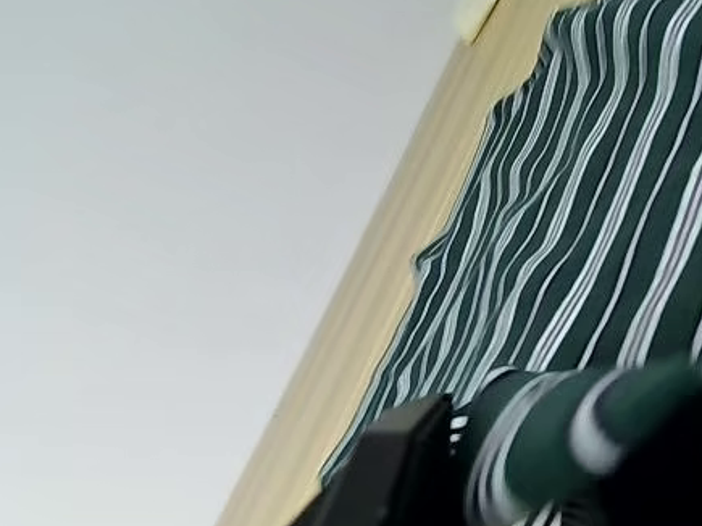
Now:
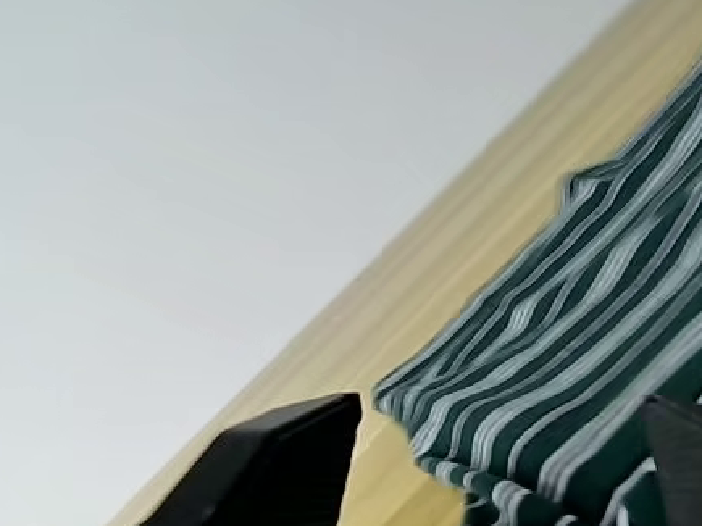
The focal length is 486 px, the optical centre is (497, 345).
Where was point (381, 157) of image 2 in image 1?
[234, 283]
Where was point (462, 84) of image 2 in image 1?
[288, 193]
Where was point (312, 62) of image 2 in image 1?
[132, 222]
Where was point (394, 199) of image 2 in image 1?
[262, 316]
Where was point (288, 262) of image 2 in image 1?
[175, 414]
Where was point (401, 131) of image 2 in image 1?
[244, 253]
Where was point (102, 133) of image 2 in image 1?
out of view
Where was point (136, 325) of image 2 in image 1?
out of view
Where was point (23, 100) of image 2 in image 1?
out of view
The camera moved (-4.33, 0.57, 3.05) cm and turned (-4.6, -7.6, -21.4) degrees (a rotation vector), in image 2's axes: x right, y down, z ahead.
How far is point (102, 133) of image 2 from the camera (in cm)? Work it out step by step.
Match in image 1: out of view, so can't triangulate
Depth ~ 49.0 cm
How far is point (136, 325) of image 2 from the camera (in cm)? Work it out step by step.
Match in image 1: out of view, so can't triangulate
Depth ~ 55.3 cm
